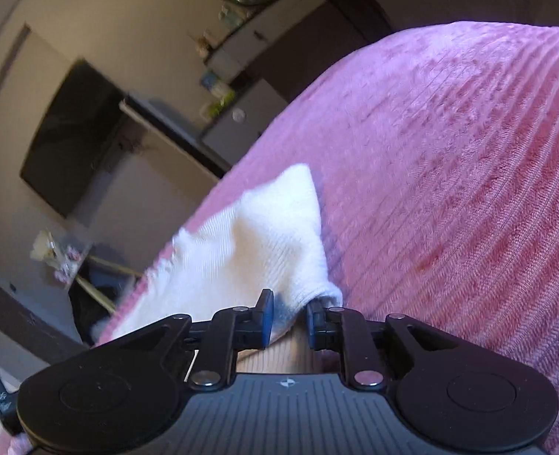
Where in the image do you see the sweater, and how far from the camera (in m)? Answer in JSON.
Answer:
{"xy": [255, 241], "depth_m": 0.198}

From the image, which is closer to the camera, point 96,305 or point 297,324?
point 297,324

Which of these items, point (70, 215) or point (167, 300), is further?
point (70, 215)

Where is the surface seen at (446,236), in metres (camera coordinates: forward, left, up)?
(0.111, -0.077, -0.004)

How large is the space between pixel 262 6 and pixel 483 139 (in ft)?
5.008

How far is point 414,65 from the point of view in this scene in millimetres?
211

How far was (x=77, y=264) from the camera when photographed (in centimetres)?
143.4

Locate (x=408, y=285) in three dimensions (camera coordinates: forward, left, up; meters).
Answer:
(0.114, -0.058, -0.026)

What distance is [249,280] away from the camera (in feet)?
0.597

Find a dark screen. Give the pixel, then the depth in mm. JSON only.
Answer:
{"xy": [70, 137], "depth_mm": 1286}

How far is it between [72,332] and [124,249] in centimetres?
132.7

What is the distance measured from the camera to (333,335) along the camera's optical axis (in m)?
0.089

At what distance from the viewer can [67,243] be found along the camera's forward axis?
1562 mm

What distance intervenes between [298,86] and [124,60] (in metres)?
1.023

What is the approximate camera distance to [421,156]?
147 millimetres

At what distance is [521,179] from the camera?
89 millimetres

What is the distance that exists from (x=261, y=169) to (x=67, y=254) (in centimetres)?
179.0

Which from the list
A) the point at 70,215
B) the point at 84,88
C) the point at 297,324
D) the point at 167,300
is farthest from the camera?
the point at 70,215

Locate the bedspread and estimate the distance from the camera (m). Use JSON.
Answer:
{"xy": [451, 185], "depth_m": 0.121}

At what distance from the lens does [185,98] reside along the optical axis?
1.349 m
